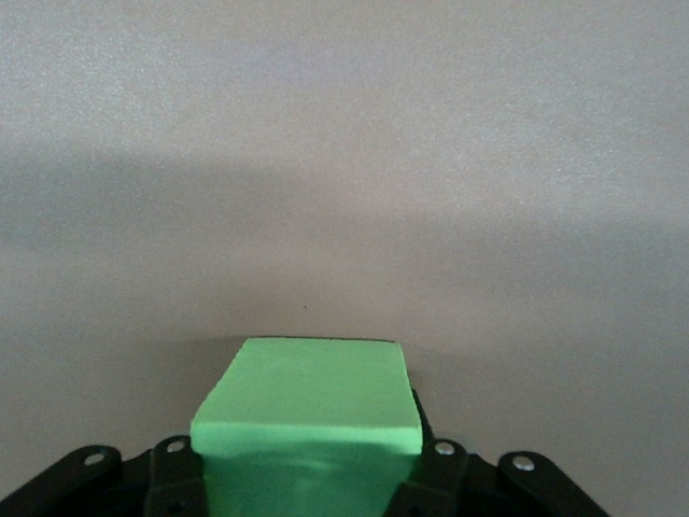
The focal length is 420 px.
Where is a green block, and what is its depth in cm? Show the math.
Position in the image: (307, 430)
Edge pixels: (192, 427), (420, 427)
Apparent size = 420 - 192 = 228 px
Physical size ~ 5.8 cm
Distance = focal length * physical size / apparent size = 420 * 5.8 / 228 = 10.7 cm
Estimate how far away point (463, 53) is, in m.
0.140
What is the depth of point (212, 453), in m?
0.105
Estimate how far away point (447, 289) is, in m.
0.158
